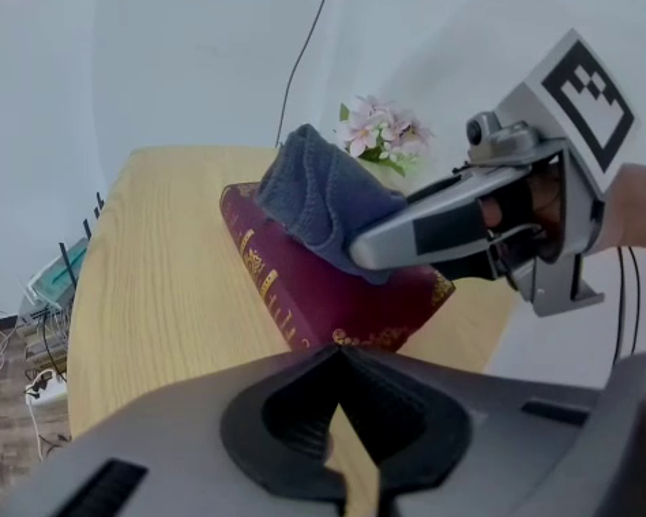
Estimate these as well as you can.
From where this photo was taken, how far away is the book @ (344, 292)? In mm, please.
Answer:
144
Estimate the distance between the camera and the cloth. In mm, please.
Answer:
104
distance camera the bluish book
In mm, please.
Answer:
not visible
